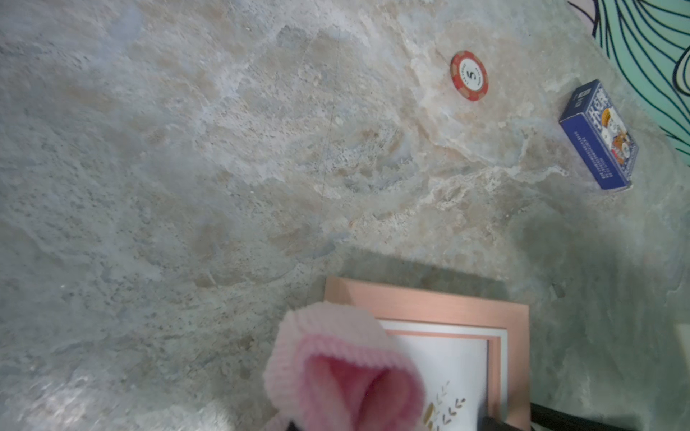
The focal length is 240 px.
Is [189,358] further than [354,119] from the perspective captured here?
No

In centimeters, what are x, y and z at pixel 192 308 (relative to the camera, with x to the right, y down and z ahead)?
(-6.9, 4.0, 11.2)

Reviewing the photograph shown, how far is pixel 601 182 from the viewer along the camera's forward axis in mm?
249

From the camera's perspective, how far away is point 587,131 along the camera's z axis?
0.230m

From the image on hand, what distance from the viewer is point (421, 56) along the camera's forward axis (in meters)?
0.185

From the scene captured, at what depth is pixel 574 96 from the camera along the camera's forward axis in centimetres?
25.0

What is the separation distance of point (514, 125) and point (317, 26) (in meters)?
0.185

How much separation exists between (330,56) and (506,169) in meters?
0.166

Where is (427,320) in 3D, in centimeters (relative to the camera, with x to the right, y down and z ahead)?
(5.0, 5.7, 14.2)

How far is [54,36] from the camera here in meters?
0.107

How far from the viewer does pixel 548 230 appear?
0.215 meters

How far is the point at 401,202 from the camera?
16.2cm

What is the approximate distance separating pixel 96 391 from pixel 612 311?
1.276 feet

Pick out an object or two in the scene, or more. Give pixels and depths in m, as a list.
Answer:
- blue card box (597, 138): 0.229 m
- cloth (343, 373): 0.076 m
- red poker chip (470, 76): 0.200 m

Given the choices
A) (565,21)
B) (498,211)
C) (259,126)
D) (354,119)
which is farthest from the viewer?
(565,21)

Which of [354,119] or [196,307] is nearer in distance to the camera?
[196,307]

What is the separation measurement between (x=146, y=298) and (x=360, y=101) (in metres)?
0.154

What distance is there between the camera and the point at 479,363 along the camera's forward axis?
154 millimetres
